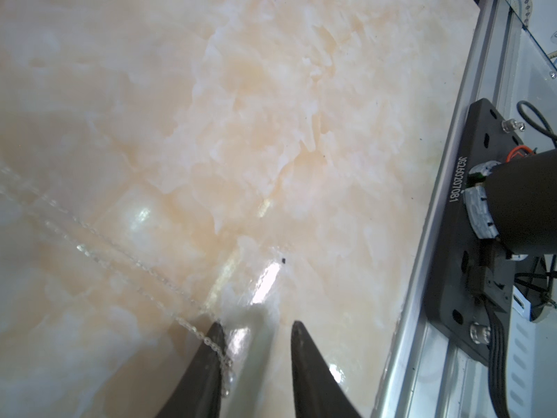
| the spot at 108,78 z-depth | 9.5 centimeters |
| the spot at 472,128/the spot at 66,84 farther from lens | the spot at 472,128 |
| the spot at 520,230/the spot at 54,359 closer to camera | the spot at 54,359 |
